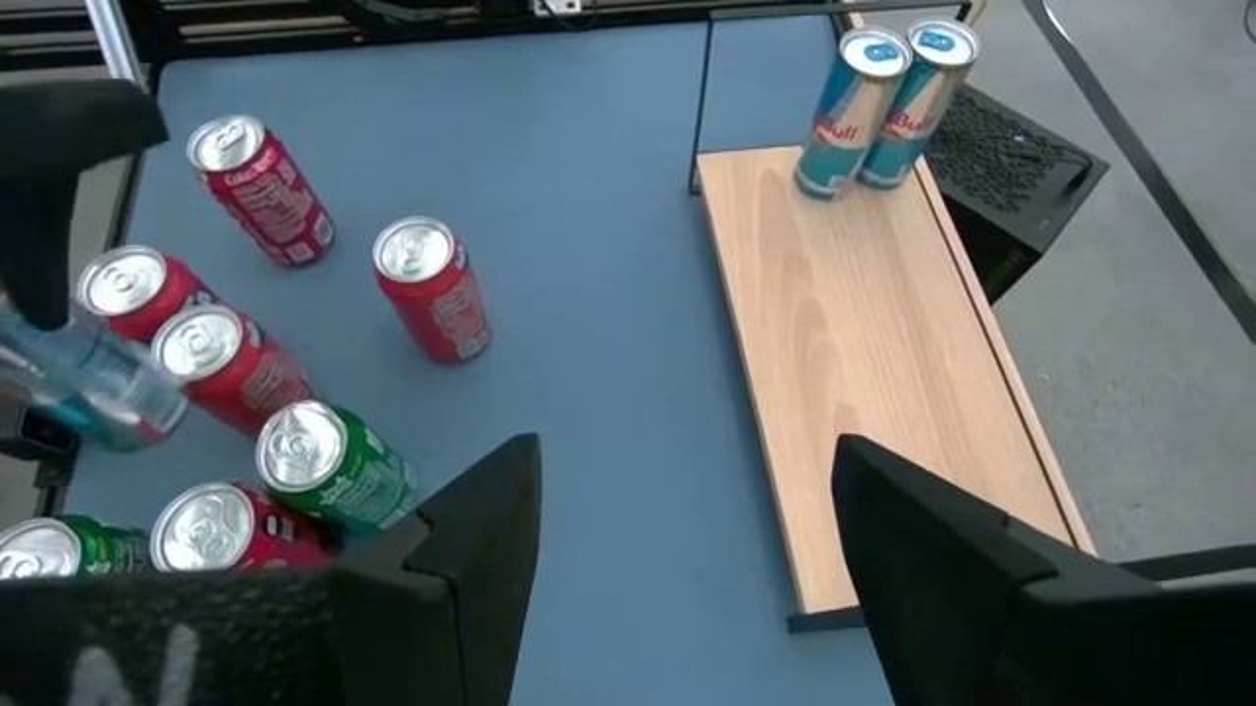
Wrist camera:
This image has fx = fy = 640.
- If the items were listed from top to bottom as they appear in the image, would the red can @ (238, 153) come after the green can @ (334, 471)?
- no
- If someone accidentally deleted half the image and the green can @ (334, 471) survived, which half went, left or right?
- right
